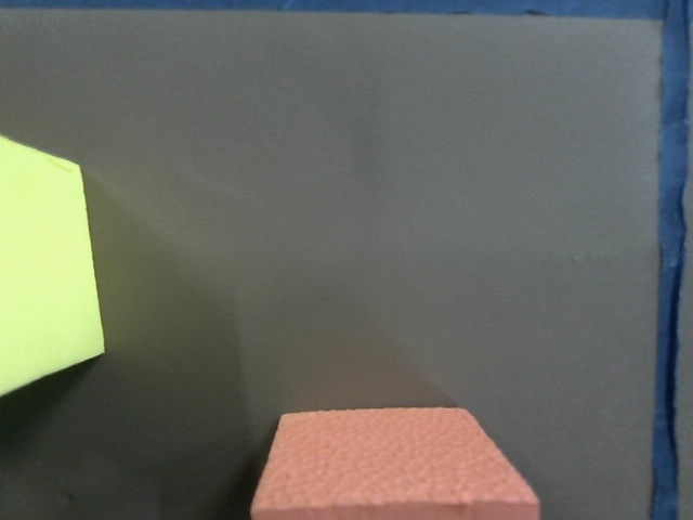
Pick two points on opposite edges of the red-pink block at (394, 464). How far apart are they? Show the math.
Physical size ≈ 6.0 cm
Edge pixels: (266, 464), (510, 464)
Apparent size = 510 - 266 = 244 px
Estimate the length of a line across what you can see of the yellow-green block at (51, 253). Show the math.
Physical size ≈ 5.9 cm
Edge pixels: (51, 156), (51, 372)
Apparent size = 372 - 156 = 216 px
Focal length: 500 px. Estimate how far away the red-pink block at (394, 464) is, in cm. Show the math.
Depth = focal length × physical size / apparent size = 500 × 6.0 / 244 = 12.3 cm
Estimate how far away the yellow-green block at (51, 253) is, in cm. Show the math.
Depth = focal length × physical size / apparent size = 500 × 5.9 / 216 = 13.7 cm
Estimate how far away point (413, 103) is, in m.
0.160
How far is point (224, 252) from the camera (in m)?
0.159
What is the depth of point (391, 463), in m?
0.124
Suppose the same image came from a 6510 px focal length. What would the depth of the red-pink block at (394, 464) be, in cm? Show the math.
Depth = focal length × physical size / apparent size = 6510 × 6.0 / 244 = 160.1 cm
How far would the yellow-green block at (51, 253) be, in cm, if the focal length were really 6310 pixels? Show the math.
Depth = focal length × physical size / apparent size = 6310 × 5.9 / 216 = 172.4 cm
